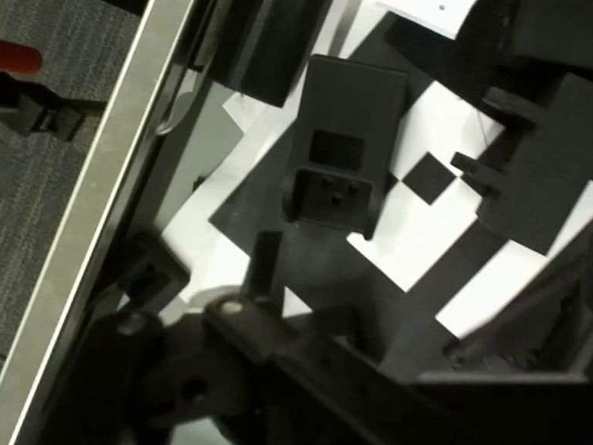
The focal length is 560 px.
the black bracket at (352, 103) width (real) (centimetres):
4
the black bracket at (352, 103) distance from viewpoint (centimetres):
25
